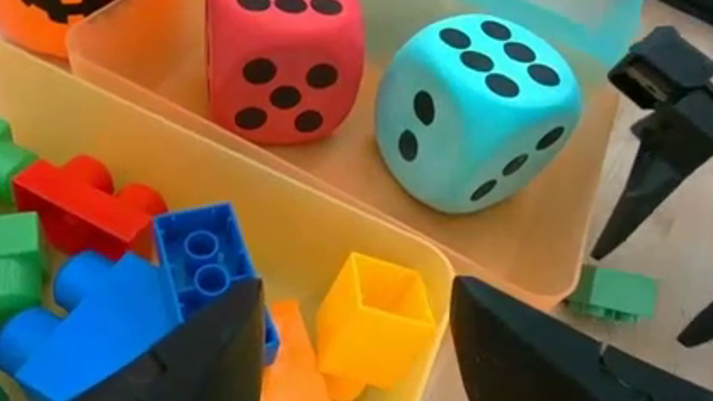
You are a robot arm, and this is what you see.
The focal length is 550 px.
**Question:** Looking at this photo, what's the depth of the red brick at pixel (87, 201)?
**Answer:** 233 mm

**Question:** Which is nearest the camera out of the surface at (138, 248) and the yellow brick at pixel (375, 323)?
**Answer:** the yellow brick at pixel (375, 323)

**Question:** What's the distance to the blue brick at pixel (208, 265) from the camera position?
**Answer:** 206 mm

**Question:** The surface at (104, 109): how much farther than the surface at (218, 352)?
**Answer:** 165 mm

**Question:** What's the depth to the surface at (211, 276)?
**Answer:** 206 mm

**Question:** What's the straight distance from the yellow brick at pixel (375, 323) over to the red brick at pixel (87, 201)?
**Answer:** 137 mm

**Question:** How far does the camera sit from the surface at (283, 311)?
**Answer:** 226 mm

